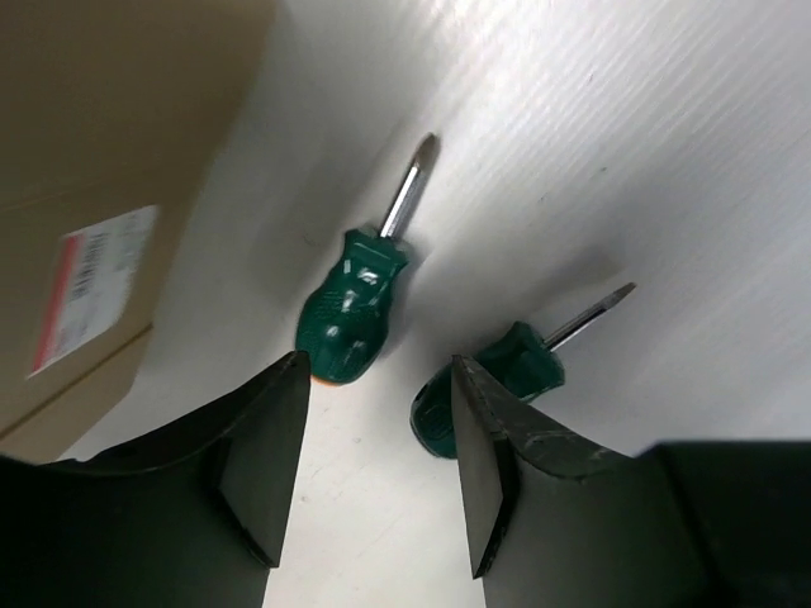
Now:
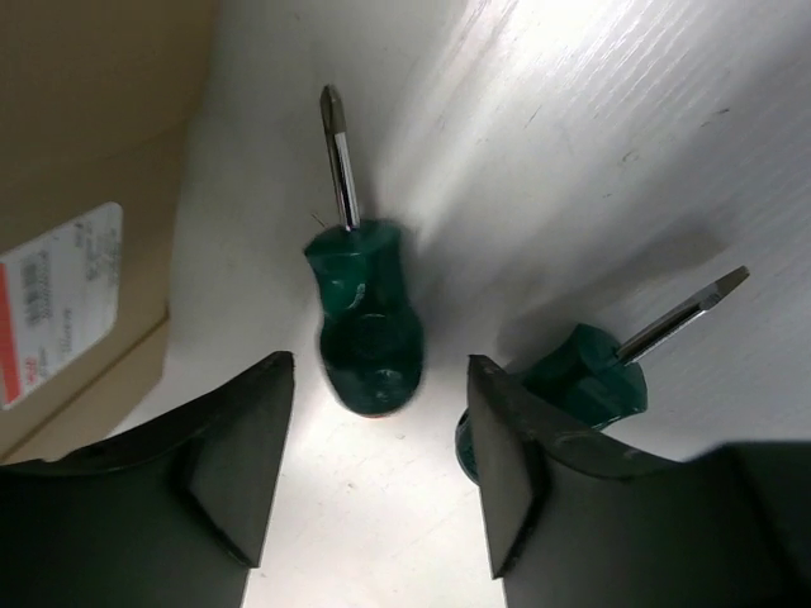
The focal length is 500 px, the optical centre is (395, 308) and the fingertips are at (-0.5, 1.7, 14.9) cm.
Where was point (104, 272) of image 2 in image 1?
[128, 267]
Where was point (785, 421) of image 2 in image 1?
[649, 397]
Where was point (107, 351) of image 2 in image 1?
[103, 347]
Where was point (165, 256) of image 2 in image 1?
[166, 267]
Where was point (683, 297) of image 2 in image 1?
[592, 302]
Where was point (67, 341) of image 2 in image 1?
[87, 323]
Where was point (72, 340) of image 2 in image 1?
[90, 324]
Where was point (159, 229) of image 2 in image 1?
[169, 242]
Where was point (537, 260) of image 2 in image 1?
[485, 271]
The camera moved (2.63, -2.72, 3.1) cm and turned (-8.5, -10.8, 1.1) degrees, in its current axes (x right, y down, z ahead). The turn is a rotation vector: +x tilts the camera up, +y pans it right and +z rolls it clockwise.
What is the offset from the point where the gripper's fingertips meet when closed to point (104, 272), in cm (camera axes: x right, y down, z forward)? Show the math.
In image 1: (128, 267)
Lens distortion: small
Without the rotation = (128, 267) rotated by (8.5, 10.8, -1.1) degrees = (234, 201)
Parallax in x = 234 − 104 = 130 px
Pixels from centre = 234 − 395 = -161 px
Depth = (focal length × move right − pixels from centre × move ahead) / parallax = (500 × 2.63 − (-161) × 3.1) / 130 = (1315 − (-499.1)) / 130 = 1814.1 / 130 = 14.0 cm
Right of the camera ≈ -8.3 cm
Down from the camera ≈ -1.0 cm
From the fingertips = (right, down, depth) − fingertips = (-8.3, -1.0, 14.0) − (-0.5, 1.7, 14.9) = (-7.8, -2.7, -0.9) cm
Is that point where the fingertips would close? no
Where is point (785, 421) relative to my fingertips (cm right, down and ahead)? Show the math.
In image 1: (649, 397)
Lens distortion: small
Without the rotation = (649, 397) rotated by (8.5, 10.8, -1.1) degrees = (778, 322)
Parallax in y = 322 − 421 = -99 px
Pixels from centre = 322 − 308 = 14 px
Depth = (focal length × move down − pixels from centre × move ahead) / parallax = (500 × (-2.72) − 14 × 3.1) / (-99) = (-1360 − 43.4) / (-99) = -1403.4 / (-99) = 14.2 cm
Right of the camera ≈ 11.3 cm
Down from the camera ≈ 3.2 cm
From the fingertips = (right, down, depth) − fingertips = (11.3, 3.2, 14.2) − (-0.5, 1.7, 14.9) = (11.8, 1.5, -0.7) cm
Is that point where the fingertips would close? no
